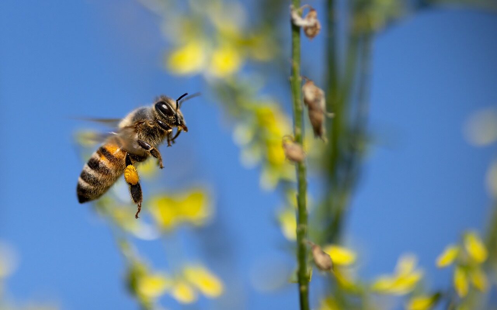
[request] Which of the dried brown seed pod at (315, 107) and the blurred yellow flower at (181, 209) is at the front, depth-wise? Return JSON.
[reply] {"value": "dried brown seed pod"}
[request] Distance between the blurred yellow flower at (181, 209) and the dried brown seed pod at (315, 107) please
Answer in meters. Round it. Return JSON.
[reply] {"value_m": 0.03}
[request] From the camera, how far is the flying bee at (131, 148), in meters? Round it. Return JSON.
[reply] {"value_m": 0.09}
